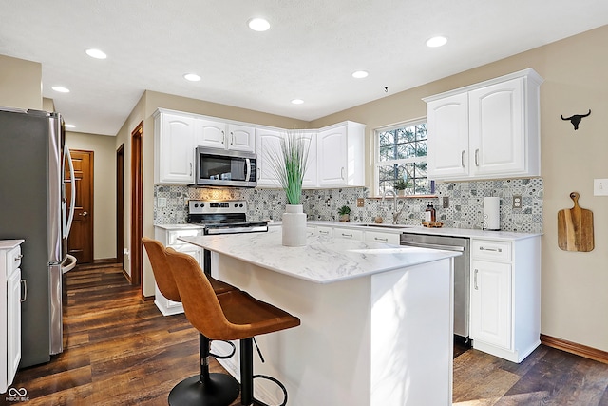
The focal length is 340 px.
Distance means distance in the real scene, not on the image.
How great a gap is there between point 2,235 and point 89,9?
1.62 m

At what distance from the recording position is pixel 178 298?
74.6 inches

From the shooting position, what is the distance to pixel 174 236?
137 inches

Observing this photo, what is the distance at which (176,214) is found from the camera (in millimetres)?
4156

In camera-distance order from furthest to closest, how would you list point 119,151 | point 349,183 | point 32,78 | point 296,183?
point 119,151 → point 349,183 → point 32,78 → point 296,183

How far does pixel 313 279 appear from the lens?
116 cm

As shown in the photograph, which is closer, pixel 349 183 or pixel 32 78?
pixel 32 78

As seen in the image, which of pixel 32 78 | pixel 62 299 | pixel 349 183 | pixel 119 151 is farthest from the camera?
pixel 119 151

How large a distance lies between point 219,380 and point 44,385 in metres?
1.13

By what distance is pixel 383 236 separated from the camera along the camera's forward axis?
11.0 ft

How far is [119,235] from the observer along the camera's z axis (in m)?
6.37

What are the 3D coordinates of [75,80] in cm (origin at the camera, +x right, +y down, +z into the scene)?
(-242, -130, 364)

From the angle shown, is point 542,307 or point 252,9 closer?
point 252,9

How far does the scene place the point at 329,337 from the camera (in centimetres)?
152

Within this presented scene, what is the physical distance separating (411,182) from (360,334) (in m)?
2.93

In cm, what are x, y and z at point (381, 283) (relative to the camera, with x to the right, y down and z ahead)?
(31, 32, 137)

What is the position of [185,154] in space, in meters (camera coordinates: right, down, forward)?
(-1.35, -0.55, 3.93)

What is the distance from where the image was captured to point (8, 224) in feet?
7.64

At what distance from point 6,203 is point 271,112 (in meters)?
3.29

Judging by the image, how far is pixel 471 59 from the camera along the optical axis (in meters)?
3.08

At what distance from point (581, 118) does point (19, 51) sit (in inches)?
182

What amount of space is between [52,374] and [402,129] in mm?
3966

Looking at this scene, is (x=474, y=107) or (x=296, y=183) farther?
(x=474, y=107)
